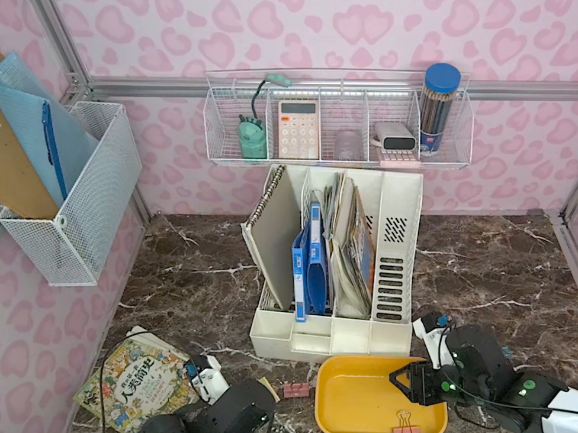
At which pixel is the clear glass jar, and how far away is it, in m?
(347, 145), 0.972 m
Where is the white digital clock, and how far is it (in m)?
(393, 138), 0.902 m
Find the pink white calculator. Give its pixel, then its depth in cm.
(298, 128), 96.8 cm
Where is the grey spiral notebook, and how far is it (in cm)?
(270, 225), 86.8 cm
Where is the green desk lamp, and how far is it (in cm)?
(252, 136), 92.6 cm
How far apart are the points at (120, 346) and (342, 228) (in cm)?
55.6
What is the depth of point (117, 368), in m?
0.942
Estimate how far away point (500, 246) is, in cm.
116.2
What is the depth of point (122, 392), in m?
0.909
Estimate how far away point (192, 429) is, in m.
0.557
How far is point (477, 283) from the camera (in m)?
1.087
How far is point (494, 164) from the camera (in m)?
1.153
